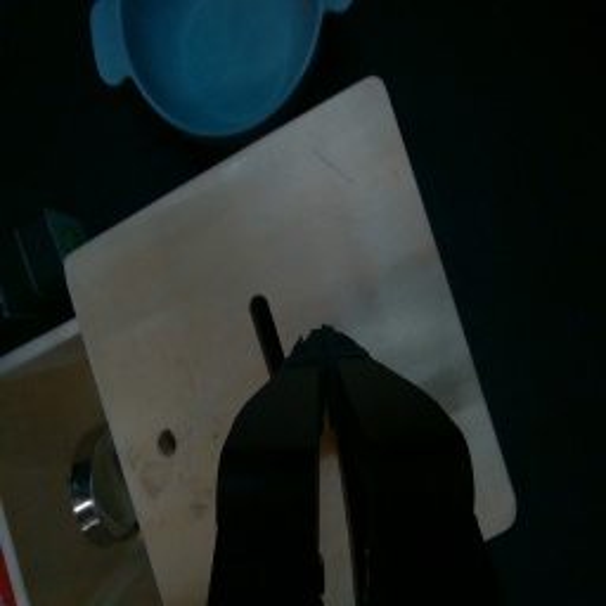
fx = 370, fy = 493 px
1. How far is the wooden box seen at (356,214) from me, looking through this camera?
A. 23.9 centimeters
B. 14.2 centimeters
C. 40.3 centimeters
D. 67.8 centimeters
B.
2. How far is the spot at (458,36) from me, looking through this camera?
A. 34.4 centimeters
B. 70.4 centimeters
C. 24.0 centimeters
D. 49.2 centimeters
C.
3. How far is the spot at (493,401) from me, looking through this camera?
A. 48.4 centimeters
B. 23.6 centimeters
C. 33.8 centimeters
B.
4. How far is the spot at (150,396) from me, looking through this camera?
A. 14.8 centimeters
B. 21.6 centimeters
A.
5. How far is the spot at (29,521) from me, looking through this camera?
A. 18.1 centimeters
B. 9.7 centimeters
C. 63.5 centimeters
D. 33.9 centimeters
A.
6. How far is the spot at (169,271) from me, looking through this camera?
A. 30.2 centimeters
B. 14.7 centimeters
B.
